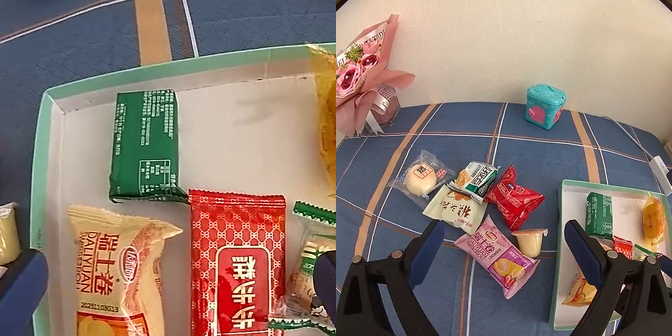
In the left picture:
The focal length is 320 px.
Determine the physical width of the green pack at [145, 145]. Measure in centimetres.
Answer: 4.1 centimetres
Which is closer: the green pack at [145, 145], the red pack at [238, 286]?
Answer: the red pack
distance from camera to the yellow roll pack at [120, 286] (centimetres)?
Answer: 14.6 centimetres
